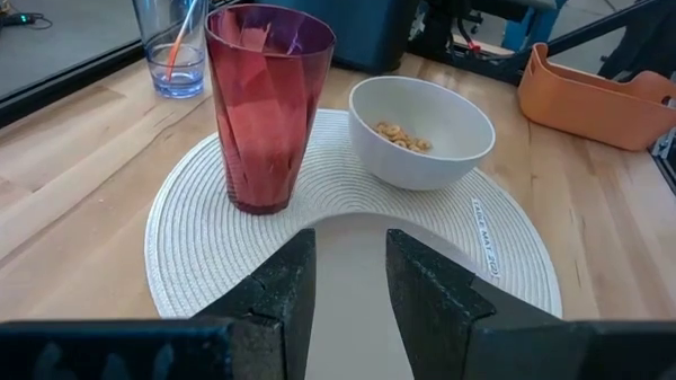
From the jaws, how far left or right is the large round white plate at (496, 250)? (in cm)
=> Approximately 15.7 cm to the right.
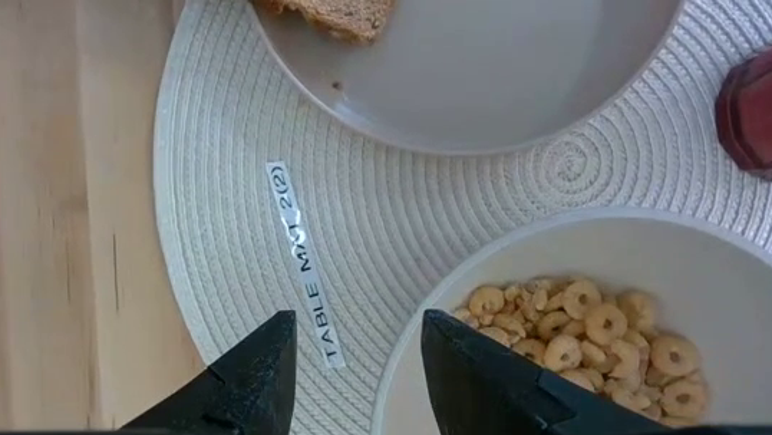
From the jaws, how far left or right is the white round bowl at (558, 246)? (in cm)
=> Approximately 6.7 cm to the right.
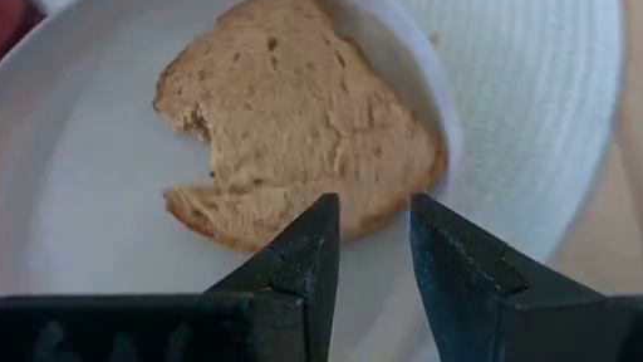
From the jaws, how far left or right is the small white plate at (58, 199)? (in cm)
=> Approximately 11.8 cm to the left.
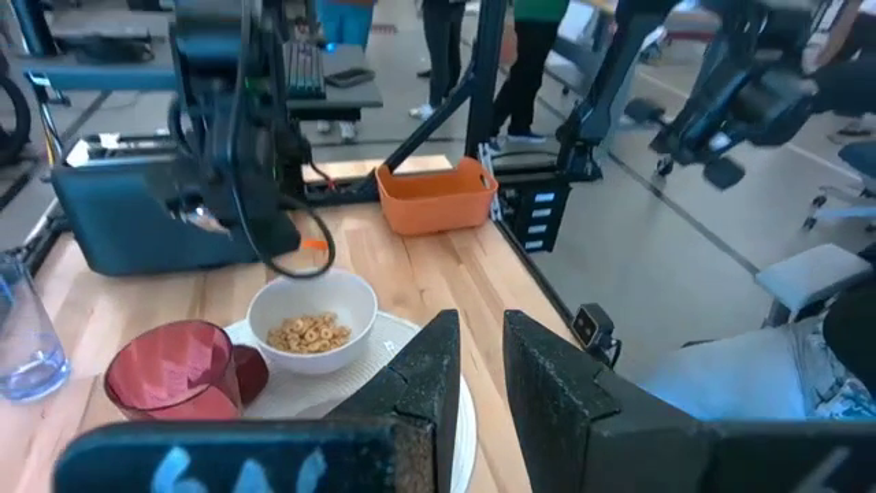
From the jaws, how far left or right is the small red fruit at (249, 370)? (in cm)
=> Approximately 22.1 cm to the left.
